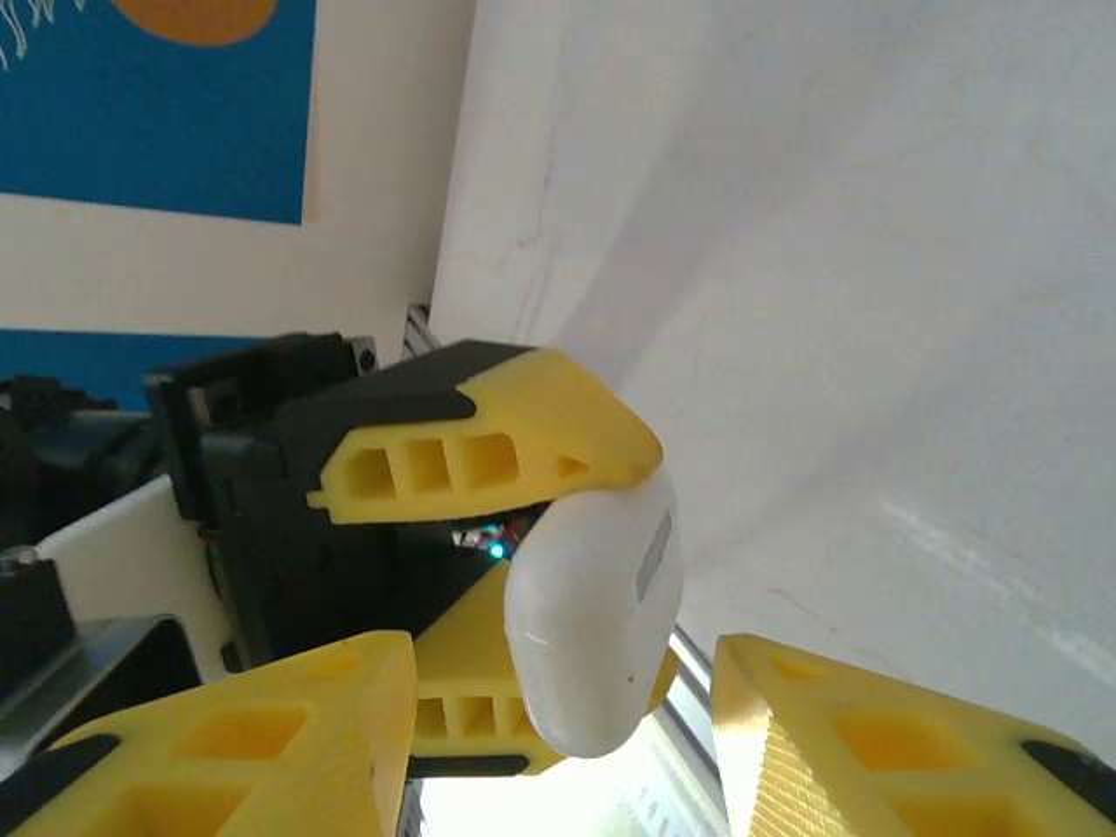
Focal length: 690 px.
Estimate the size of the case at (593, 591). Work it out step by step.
True size ≈ 4.2 cm
Edges: (580, 495), (615, 749)
Size in the image = √((615 - 580)² + (749 - 495)²) = 256 px
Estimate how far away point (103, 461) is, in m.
0.184
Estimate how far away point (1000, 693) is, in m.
0.236
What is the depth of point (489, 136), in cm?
59.5
